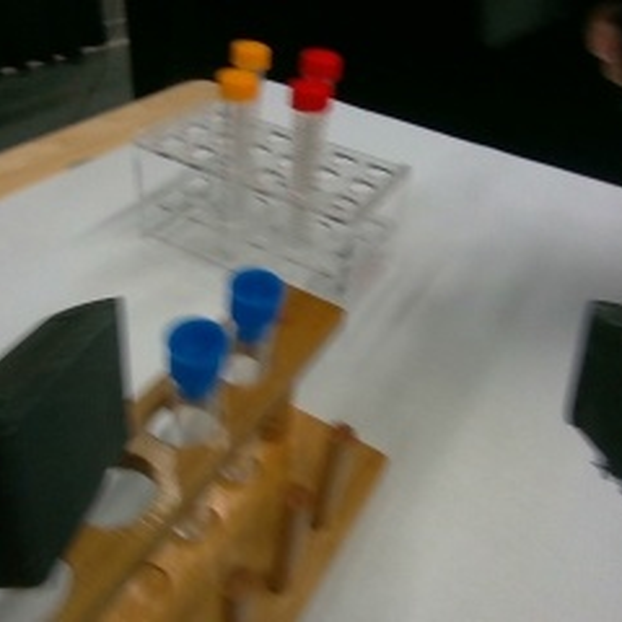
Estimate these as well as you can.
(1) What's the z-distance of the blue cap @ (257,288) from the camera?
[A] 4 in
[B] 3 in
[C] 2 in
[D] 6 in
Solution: D
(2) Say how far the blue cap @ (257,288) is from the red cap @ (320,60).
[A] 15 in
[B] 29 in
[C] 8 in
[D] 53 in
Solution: C
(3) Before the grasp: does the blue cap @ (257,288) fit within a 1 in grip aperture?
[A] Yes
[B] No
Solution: A
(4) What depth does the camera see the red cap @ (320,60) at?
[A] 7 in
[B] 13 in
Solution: B
